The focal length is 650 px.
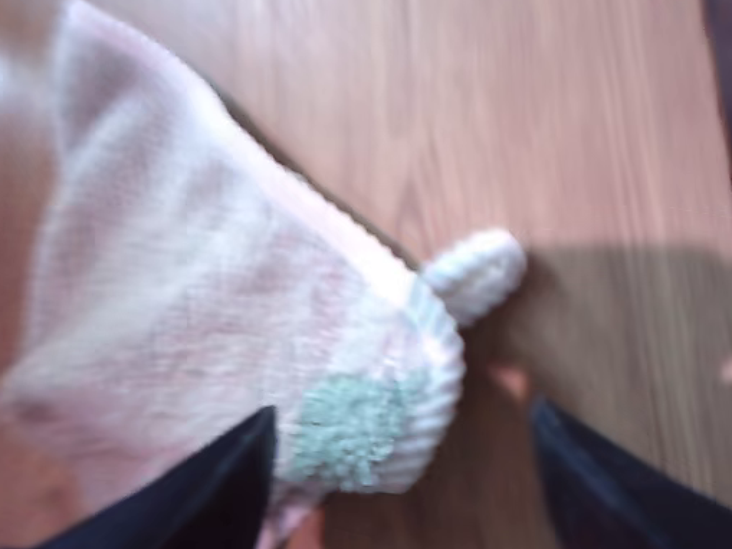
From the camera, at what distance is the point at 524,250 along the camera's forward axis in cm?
19.8

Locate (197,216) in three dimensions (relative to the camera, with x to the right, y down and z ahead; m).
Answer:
(-0.063, -0.022, 0.247)

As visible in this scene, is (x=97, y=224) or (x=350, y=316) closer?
(x=350, y=316)

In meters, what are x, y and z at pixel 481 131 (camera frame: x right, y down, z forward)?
(0.038, -0.047, 0.213)

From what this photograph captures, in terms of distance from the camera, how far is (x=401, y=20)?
0.236m

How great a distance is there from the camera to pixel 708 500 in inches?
3.48

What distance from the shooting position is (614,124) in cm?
19.1

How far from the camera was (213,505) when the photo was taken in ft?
0.324

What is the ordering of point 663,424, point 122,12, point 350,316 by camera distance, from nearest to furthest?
point 663,424
point 350,316
point 122,12

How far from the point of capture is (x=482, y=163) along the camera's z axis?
0.210 metres

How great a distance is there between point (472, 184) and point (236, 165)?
82 mm

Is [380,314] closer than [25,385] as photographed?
Yes

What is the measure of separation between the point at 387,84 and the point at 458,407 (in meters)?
0.117

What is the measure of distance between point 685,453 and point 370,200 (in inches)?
4.94

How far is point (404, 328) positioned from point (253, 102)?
13.2cm

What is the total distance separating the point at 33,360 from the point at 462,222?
0.165 m

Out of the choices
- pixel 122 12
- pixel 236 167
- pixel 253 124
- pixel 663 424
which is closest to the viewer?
pixel 663 424

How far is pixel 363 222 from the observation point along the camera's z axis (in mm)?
229

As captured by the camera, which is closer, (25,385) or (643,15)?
(643,15)

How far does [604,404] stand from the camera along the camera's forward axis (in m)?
0.179

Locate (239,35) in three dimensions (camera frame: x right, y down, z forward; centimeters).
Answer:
(-5.3, -10.0, 27.7)

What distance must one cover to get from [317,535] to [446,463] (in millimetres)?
54

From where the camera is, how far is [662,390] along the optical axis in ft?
0.565
